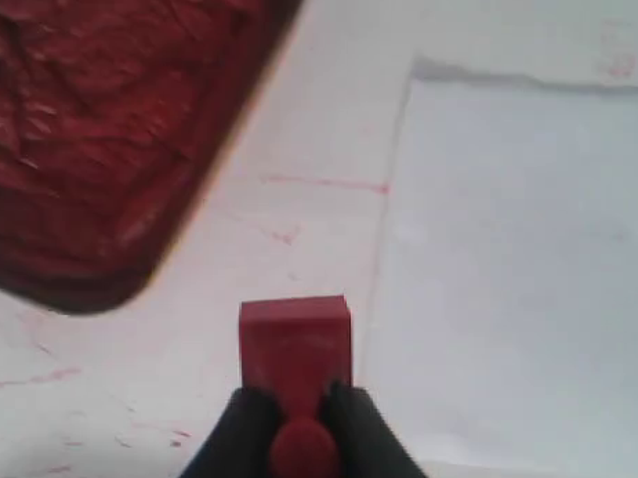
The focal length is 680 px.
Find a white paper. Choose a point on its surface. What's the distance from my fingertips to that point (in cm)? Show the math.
Where the fingertips would meet: at (297, 437), depth ≈ 12.0 cm
White paper: at (559, 228), depth ≈ 22.1 cm
Ahead = object depth − fingertip depth = 22.1 − 12.0 = 10.1 cm
Right of the fingertips ≈ 8.6 cm
Down from the fingertips ≈ -4.1 cm
Straight-line distance = √(ahead² + right² + down²) = √(10.1² + 8.6² + (-4.1)²) = 13.9 cm
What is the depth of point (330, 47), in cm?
20.8
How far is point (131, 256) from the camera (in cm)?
20.8
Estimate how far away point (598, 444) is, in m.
0.237
